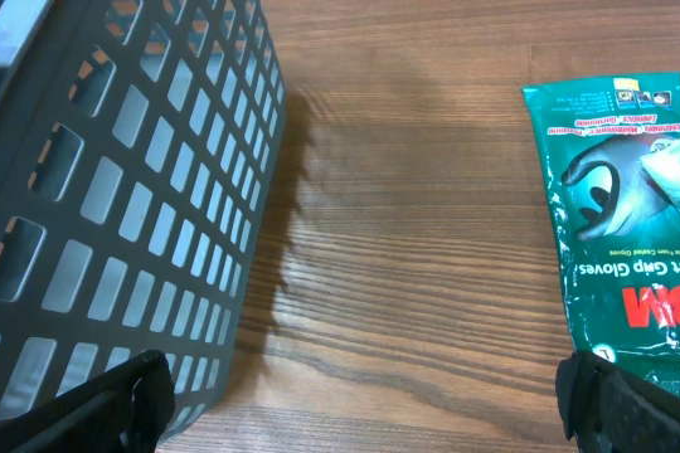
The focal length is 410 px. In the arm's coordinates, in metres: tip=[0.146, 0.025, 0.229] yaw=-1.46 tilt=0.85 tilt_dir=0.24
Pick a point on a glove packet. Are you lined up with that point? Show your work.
Glove packet: at (663, 316)
Spot straight below the gripper: (412, 386)
Error right in the image ≈ 0.188 m
Error up in the image ≈ 0.050 m
Image right, in the arm's axes = (cos(yaw), sin(yaw)) = (cos(-1.46), sin(-1.46)) = (0.111, -0.994)
Image up, in the arm's axes = (-sin(yaw), cos(yaw)) = (0.994, 0.111)
Move = error right · image right + error up · image up = 0.188 · (0.111, -0.994) + 0.050 · (0.994, 0.111) = (0.071, -0.181) m
New position = tip + move = (0.146, 0.025) + (0.071, -0.181) = (0.217, -0.156) m
Length of the move = √(0.071² + (-0.181)²) = 0.194 m
Lined up (within 0.02 m)? 0.194 ≥ 0.02, so no
